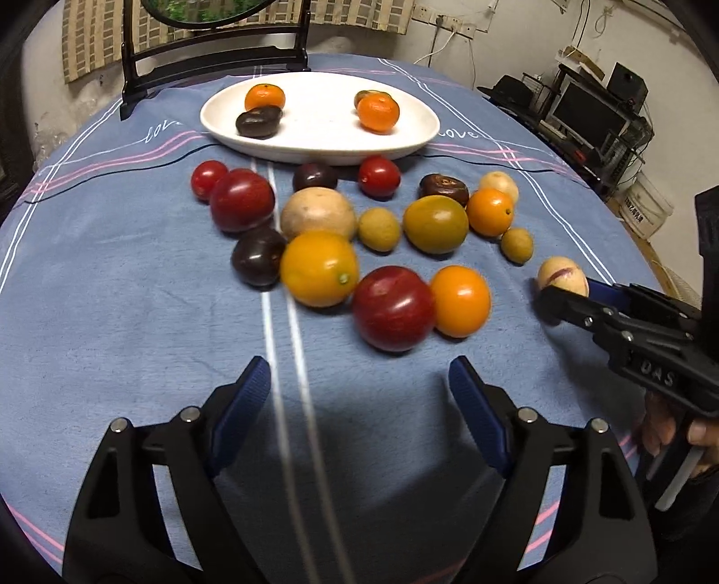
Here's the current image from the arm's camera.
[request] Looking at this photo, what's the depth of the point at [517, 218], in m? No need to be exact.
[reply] The camera is 0.23 m from the point at [517, 218].
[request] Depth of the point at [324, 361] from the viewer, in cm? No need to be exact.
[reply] It's about 13 cm away.
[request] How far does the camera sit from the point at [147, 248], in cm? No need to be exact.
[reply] The camera is 14 cm from the point at [147, 248].
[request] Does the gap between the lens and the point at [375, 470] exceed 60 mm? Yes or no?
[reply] yes
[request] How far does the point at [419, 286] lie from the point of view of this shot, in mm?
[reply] I'd say 116 mm.
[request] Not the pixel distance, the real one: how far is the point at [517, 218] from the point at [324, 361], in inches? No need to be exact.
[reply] About 9 in, straight-line.
